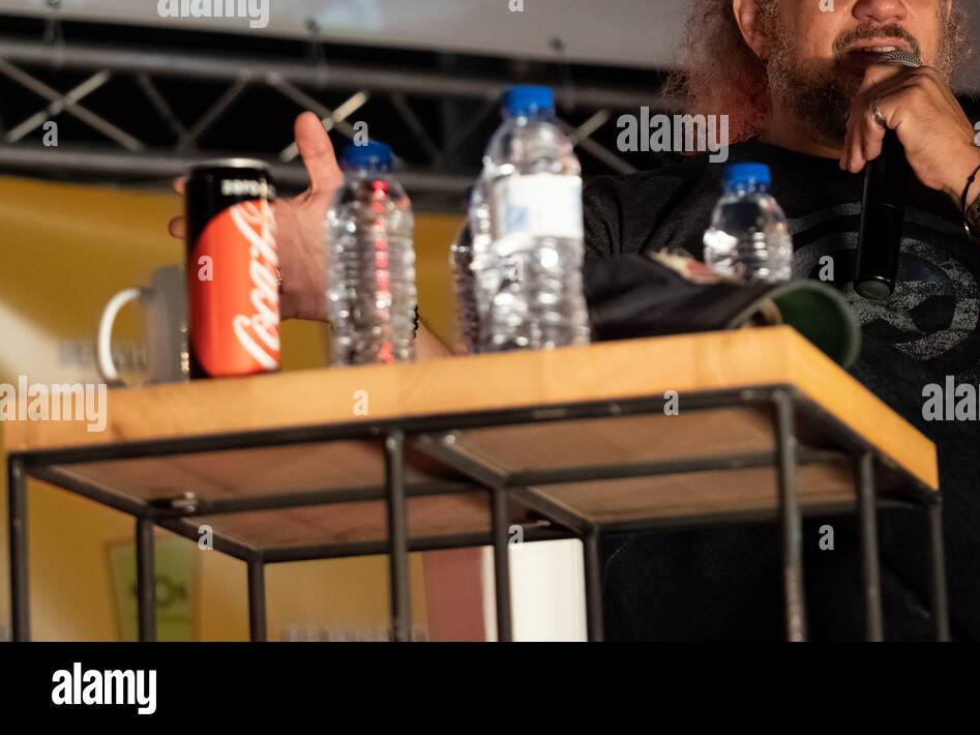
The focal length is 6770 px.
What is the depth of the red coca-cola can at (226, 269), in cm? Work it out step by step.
Opposite edges: (227, 159), (235, 376)
True size ≈ 14.1 cm
Size in pixels = √((235 - 227)² + (376 - 159)²) = 217 px
Distance = focal length · true size / size in pixels = 6770 · 14.1 / 217 = 439.9 cm
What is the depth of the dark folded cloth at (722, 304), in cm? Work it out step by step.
Opposite edges: (584, 292), (859, 325)
True size ≈ 17.9 cm
Size in pixels = √((859 - 584)² + (325 - 292)²) = 277 px
Distance = focal length · true size / size in pixels = 6770 · 17.9 / 277 = 437.5 cm
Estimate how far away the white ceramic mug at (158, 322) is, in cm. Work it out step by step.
Opposite edges: (159, 267), (159, 383)
True size ≈ 7.7 cm
Size in pixels = 383 - 267 = 116 px
Distance = focal length · true size / size in pixels = 6770 · 7.7 / 116 = 449.4 cm
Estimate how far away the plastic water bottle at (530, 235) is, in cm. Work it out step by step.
Opposite edges: (520, 87), (533, 350)
True size ≈ 17.3 cm
Size in pixels = √((533 - 520)² + (350 - 87)²) = 263 px
Distance = focal length · true size / size in pixels = 6770 · 17.3 / 263 = 445.3 cm
